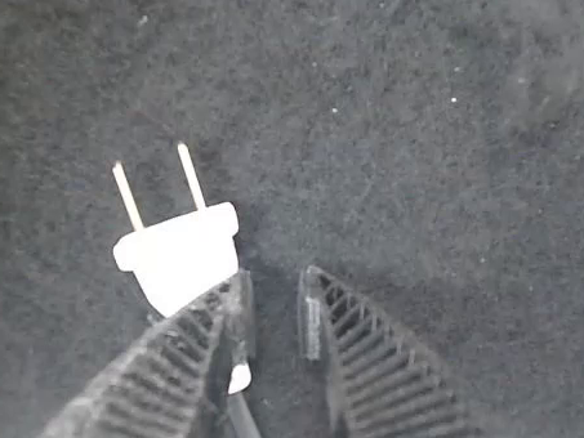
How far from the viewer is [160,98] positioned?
118 millimetres

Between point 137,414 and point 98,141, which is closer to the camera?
point 137,414

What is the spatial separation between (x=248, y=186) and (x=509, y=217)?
0.057 m

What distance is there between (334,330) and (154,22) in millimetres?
69

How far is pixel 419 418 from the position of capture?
3.40 inches

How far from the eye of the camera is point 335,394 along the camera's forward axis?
93mm

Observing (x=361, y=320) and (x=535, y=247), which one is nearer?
(x=361, y=320)

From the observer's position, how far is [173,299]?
0.406 feet

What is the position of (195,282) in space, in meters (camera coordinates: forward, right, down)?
(0.123, -0.020, 0.013)

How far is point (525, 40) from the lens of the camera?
4.74 inches

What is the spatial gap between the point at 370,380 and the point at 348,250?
0.037m

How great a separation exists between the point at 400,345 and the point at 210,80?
0.208ft

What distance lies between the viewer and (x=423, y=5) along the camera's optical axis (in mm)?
118

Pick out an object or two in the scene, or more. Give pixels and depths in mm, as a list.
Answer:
- loose two-prong plug (177, 253): 122 mm

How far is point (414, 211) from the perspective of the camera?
125 mm

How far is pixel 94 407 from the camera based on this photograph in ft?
0.288

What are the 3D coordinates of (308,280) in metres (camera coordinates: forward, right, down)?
(0.122, 0.003, 0.013)
